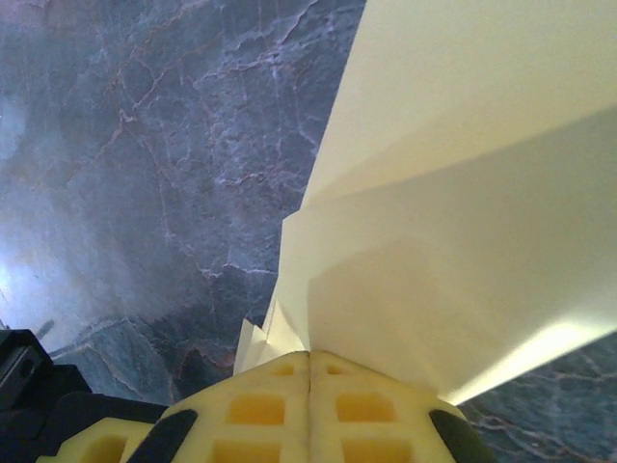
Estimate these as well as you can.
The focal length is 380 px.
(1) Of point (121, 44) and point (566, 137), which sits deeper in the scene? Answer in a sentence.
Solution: Out of point (121, 44) and point (566, 137), the one further from the camera is point (121, 44).
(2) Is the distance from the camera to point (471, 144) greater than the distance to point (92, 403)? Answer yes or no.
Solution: No
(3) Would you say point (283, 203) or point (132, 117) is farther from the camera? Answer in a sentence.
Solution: In terms of distance to the camera, between point (283, 203) and point (132, 117) the larger belongs to point (132, 117).
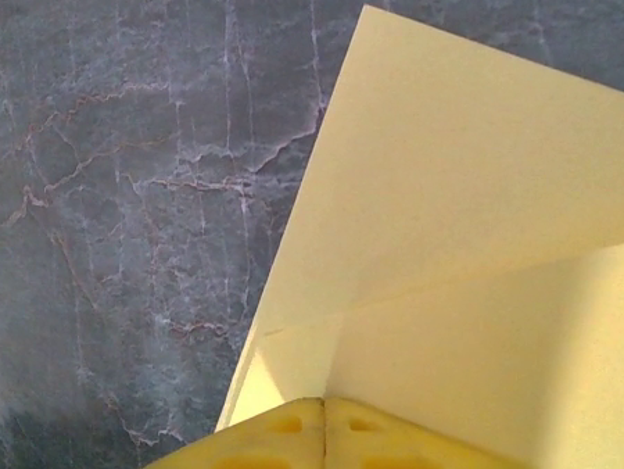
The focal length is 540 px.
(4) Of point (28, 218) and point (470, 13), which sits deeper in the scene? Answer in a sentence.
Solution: Out of point (28, 218) and point (470, 13), the one further from the camera is point (28, 218).
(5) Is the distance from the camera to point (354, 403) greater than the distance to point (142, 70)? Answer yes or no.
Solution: No
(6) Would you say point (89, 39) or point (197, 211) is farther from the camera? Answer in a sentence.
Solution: In terms of distance to the camera, between point (89, 39) and point (197, 211) the larger belongs to point (89, 39).
